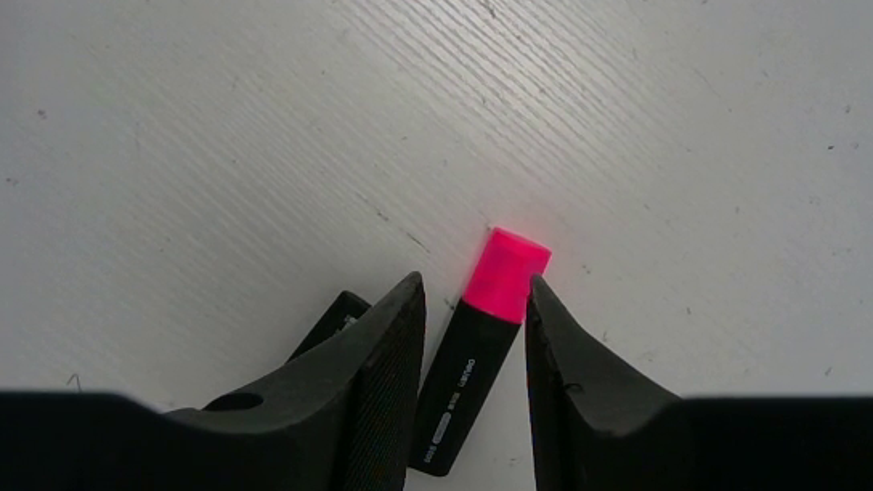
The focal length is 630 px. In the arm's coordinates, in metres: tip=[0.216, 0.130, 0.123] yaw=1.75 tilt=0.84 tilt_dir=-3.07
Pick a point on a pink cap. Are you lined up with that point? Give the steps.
Pink cap: pixel (509, 263)
Where the gripper would land if it went straight down: (454, 242)
Offset right in the picture ≈ 0.022 m
Offset up in the picture ≈ -0.008 m
Picture right, in the arm's axes = (cos(yaw), sin(yaw)) = (cos(1.75), sin(1.75)) = (-0.178, 0.984)
Picture up, in the arm's axes = (-sin(yaw), cos(yaw)) = (-0.984, -0.178)
Move = offset right × picture right + offset up × picture up = 0.022 × (-0.178, 0.984) + (-0.008) × (-0.984, -0.178) = (0.004, 0.023) m
Goal = tip + move = (0.216, 0.130) + (0.004, 0.023) = (0.220, 0.153) m
Distance to move = √(0.004² + 0.023²) = 0.023 m
Lined up (within 0.02 m)? 0.023 ≥ 0.02, so no
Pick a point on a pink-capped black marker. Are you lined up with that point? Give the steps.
Pink-capped black marker: pixel (488, 316)
Where the gripper would land if it went straight down: (454, 242)
Offset right in the picture ≈ 0.013 m
Offset up in the picture ≈ -0.029 m
Picture right, in the arm's axes = (cos(yaw), sin(yaw)) = (cos(1.75), sin(1.75)) = (-0.178, 0.984)
Picture up, in the arm's axes = (-sin(yaw), cos(yaw)) = (-0.984, -0.178)
Move = offset right × picture right + offset up × picture up = 0.013 × (-0.178, 0.984) + (-0.029) × (-0.984, -0.178) = (0.026, 0.018) m
Goal = tip + move = (0.216, 0.130) + (0.026, 0.018) = (0.242, 0.148) m
Distance to move = √(0.026² + 0.018²) = 0.032 m
Lined up (within 0.02 m)? 0.032 ≥ 0.02, so no
